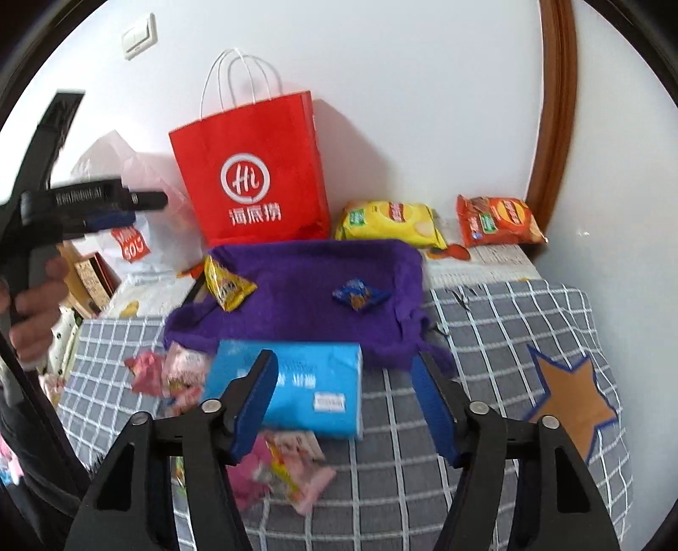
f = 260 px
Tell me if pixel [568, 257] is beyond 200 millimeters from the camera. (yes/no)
Yes
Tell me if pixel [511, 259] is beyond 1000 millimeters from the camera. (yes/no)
No
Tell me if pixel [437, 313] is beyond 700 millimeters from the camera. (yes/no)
No
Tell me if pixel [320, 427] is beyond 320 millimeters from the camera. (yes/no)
No
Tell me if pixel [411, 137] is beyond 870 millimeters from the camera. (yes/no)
No
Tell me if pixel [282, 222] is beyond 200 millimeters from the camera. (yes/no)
Yes
